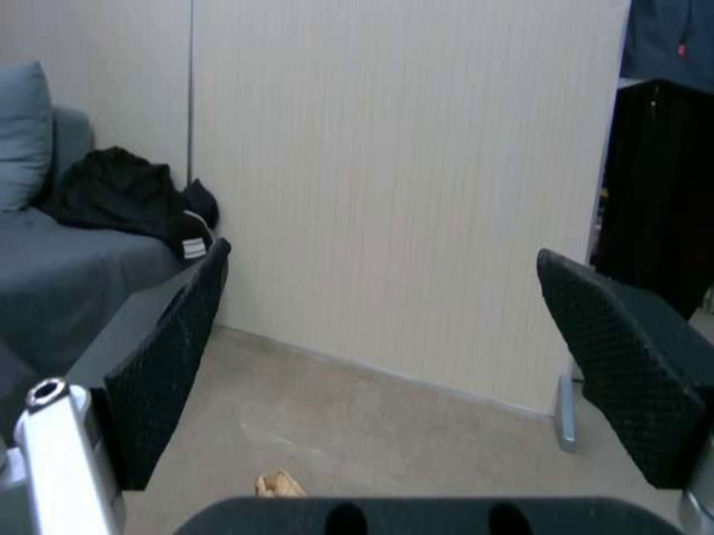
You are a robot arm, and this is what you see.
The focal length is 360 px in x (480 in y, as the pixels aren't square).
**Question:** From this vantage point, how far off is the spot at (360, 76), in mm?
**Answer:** About 1120 mm.

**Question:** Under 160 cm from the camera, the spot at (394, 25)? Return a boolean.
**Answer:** True

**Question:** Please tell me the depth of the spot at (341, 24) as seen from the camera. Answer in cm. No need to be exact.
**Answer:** It's 111 cm away.

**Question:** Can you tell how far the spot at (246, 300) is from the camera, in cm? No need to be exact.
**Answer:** About 131 cm.

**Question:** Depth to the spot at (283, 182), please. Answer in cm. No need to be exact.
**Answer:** That's 122 cm.

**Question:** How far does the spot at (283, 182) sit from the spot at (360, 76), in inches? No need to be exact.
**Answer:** Somewhere around 14 in.

